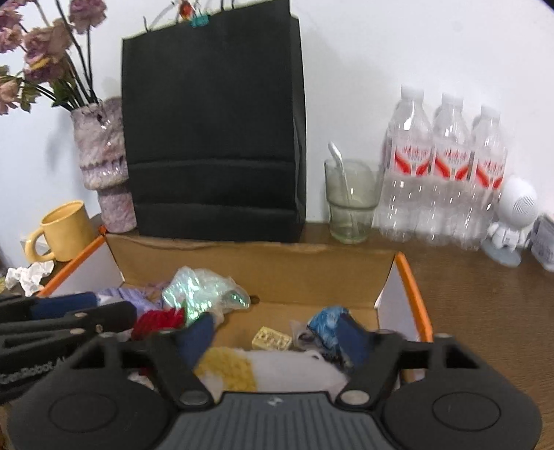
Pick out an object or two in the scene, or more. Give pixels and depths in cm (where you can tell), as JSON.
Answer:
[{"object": "glass", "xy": [351, 201]}, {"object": "white figurine", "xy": [514, 220]}, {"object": "small gold block", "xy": [272, 339], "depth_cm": 22.5}, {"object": "blue wrapper", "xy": [327, 319], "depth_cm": 22.6}]

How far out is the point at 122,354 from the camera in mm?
69

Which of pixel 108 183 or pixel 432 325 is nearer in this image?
pixel 432 325

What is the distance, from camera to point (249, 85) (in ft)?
0.925

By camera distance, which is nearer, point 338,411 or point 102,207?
point 338,411

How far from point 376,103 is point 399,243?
0.213 metres

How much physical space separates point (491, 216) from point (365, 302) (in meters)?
0.281

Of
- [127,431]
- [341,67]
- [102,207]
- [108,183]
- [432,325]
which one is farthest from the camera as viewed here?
[102,207]

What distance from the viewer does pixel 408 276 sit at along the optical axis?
198mm

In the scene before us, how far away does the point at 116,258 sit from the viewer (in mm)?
298

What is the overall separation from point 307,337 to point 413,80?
371 mm

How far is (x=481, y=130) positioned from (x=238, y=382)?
427 mm

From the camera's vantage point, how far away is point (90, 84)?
0.308 metres

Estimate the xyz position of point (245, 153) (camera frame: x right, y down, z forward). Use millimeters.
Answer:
(-38, -86, 320)

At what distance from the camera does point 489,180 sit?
0.987ft

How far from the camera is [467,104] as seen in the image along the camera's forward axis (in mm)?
311

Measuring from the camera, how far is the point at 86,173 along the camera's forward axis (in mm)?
381

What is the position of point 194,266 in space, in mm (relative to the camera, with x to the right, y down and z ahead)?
(-87, 42, 277)
